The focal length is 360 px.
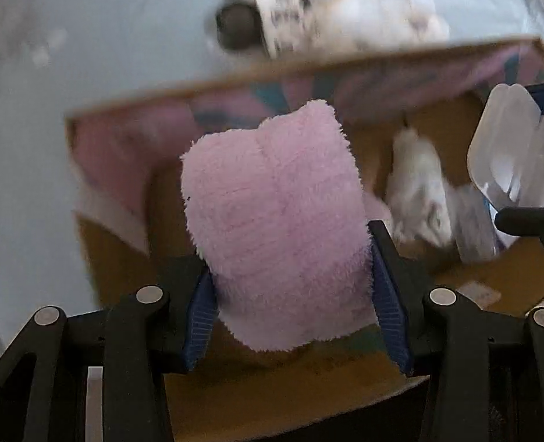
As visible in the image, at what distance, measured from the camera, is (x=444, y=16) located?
27.8cm

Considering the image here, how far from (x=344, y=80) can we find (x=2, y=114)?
28.7 centimetres

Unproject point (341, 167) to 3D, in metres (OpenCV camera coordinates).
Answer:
(0.020, -0.015, 0.101)

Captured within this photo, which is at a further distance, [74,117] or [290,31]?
[290,31]

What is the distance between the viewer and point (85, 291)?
23.9cm

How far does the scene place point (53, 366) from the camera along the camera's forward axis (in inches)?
2.40

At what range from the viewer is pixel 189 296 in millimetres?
87

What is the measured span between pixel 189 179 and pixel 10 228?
0.234 metres

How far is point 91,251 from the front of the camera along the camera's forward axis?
16.1cm

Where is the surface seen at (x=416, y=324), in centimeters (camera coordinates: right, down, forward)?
(3.2, 2.5, 7.5)

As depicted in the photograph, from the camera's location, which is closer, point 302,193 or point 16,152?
point 302,193

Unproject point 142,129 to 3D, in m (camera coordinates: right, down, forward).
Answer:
(-0.074, -0.050, 0.188)

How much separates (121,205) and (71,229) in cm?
6.8

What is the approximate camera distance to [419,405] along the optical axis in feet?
0.808

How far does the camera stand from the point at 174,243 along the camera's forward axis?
250mm

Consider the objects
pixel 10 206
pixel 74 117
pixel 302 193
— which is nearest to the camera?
pixel 302 193

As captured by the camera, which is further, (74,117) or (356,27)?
(356,27)

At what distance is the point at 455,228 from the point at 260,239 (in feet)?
0.660

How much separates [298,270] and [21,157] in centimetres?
26.4

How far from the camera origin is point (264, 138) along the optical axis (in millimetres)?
103

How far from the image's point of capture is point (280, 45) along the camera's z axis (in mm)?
246

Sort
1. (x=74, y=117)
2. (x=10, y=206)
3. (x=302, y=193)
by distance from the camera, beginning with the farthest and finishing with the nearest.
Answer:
(x=10, y=206) > (x=74, y=117) > (x=302, y=193)

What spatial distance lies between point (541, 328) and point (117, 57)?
0.316 m
